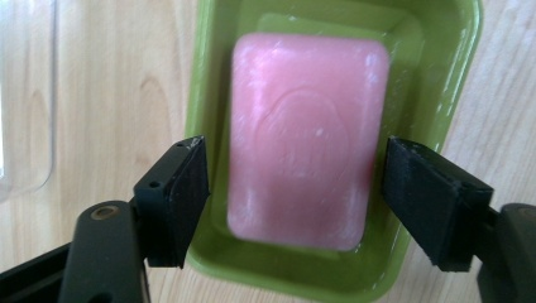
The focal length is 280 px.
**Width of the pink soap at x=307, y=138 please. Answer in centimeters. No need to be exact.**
5

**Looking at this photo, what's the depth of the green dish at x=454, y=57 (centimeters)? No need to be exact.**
9

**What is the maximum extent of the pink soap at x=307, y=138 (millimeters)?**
75

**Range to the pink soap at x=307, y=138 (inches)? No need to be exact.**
4

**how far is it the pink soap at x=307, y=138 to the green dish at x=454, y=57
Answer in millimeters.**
54

